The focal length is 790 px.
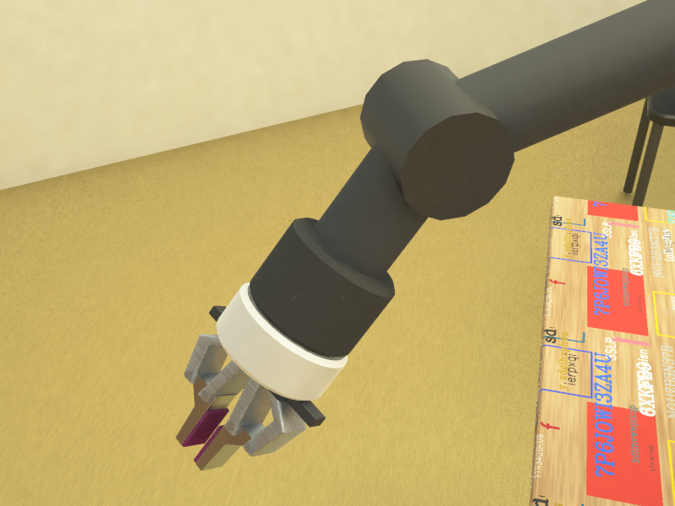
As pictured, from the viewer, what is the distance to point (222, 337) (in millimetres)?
389

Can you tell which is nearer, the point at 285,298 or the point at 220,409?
the point at 285,298

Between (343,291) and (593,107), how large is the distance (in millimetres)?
142

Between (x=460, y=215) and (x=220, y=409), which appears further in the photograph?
(x=220, y=409)

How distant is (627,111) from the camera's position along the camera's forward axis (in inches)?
116.41

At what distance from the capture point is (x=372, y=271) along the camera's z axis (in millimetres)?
379

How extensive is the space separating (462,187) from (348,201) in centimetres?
5.4

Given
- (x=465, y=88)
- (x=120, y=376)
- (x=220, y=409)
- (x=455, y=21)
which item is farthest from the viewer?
(x=455, y=21)

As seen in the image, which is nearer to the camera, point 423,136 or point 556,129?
point 423,136

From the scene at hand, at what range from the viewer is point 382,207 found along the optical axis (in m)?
0.37

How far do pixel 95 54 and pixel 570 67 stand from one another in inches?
91.81

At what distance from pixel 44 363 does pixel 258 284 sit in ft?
5.56

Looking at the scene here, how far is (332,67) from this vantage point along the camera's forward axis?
2.88m

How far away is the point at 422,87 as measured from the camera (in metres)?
0.36

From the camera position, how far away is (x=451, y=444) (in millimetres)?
1714

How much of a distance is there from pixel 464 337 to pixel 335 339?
1.64m

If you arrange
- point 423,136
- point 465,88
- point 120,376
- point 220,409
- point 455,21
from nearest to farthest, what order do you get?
point 423,136 < point 465,88 < point 220,409 < point 120,376 < point 455,21

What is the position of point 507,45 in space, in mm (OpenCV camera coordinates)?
(686, -835, 3200)

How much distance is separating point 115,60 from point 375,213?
2.32 metres

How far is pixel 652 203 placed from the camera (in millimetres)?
2459

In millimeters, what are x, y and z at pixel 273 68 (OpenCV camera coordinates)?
(-222, -644, 2771)

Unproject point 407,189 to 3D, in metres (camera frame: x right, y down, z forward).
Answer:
(0.031, -0.028, 0.353)

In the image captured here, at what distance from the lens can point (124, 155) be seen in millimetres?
2689
